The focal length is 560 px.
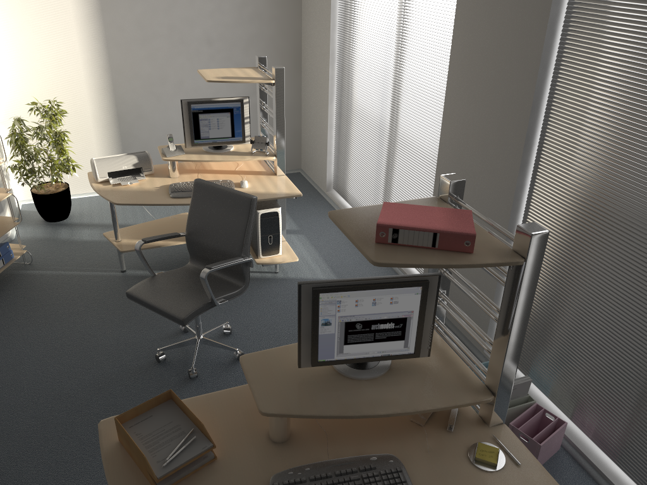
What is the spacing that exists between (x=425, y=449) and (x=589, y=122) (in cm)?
169

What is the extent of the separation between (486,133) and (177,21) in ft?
11.6

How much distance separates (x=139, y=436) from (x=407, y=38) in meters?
3.45

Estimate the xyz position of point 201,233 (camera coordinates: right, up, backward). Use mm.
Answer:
(-760, 53, -3484)

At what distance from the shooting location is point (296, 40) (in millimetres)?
5899

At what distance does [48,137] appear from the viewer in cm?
509

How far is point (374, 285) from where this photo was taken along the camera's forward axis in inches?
78.0

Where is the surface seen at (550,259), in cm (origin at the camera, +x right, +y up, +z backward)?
(123, -9, -302)

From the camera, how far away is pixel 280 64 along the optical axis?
19.5 ft

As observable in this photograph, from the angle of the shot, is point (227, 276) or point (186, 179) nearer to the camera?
point (227, 276)

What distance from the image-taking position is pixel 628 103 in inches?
95.5

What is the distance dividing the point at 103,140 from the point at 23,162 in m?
0.85

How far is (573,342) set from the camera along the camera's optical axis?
2952 mm

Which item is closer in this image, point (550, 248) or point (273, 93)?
point (550, 248)

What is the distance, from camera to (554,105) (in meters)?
2.83

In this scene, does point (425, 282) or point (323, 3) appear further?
point (323, 3)

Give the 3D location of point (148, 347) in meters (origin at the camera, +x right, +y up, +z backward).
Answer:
(-1.14, -0.69, -3.67)

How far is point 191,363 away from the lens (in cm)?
354

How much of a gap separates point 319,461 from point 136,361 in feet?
6.45

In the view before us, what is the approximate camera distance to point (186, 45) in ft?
18.2

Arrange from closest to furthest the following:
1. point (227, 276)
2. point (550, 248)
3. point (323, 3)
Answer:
point (550, 248), point (227, 276), point (323, 3)

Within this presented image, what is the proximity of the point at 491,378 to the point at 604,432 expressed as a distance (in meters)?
1.19

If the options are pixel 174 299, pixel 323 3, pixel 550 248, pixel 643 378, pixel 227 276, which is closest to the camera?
pixel 643 378
